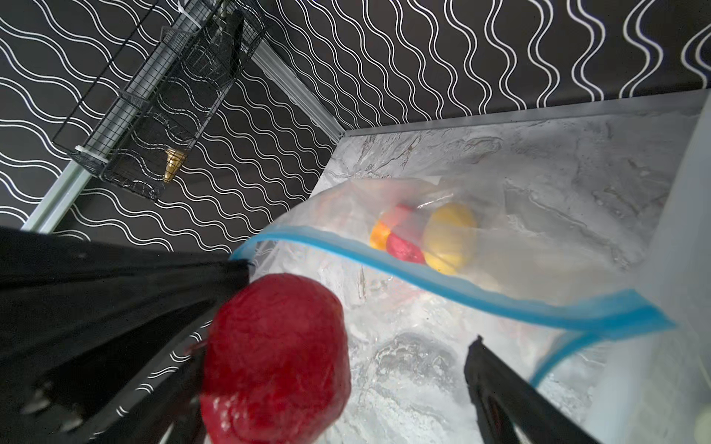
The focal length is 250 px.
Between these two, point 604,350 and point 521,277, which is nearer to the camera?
point 604,350

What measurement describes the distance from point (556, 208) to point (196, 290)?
1.126 feet

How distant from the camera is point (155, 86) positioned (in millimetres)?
479

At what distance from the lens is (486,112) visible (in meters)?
0.419

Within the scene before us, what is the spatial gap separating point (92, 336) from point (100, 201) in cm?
55.9

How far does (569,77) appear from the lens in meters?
0.313

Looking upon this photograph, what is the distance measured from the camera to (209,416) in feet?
0.246

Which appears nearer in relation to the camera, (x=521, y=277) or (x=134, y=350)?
(x=134, y=350)

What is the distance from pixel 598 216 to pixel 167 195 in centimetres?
69.1

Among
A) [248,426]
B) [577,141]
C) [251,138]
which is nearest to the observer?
[248,426]

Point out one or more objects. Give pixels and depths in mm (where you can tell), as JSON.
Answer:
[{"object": "yellow potato", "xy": [450, 237]}, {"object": "zip-top bag", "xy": [539, 230], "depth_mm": 275}]

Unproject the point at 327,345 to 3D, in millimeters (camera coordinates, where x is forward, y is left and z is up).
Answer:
(82, 5, -41)

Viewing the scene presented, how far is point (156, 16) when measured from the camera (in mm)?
468

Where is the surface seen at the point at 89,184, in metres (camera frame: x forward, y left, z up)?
(0.456, 0.466, 0.053)

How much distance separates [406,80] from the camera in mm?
461

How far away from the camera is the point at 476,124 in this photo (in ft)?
1.376

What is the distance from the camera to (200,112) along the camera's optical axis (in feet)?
1.772

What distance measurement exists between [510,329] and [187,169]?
62.3 centimetres
